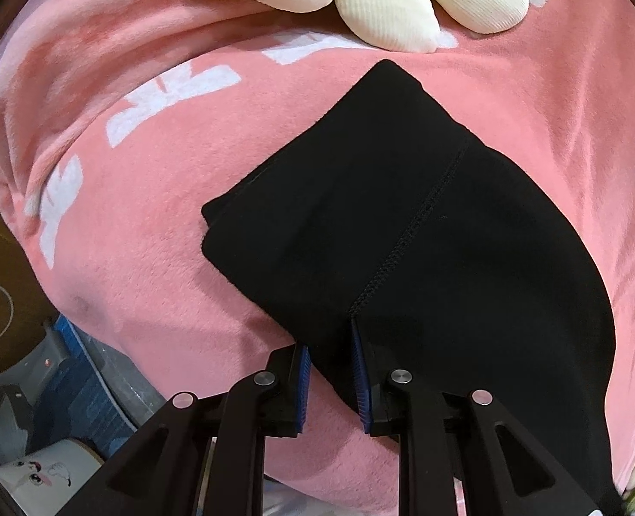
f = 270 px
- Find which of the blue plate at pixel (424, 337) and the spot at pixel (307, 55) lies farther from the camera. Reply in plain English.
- There isn't a blue plate in this view.
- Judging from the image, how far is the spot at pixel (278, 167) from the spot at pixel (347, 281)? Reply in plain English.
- Best guess: 2.5 inches.
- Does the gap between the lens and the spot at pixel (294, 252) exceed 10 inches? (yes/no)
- No.
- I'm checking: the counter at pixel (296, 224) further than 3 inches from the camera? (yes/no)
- I can't spot any counter.
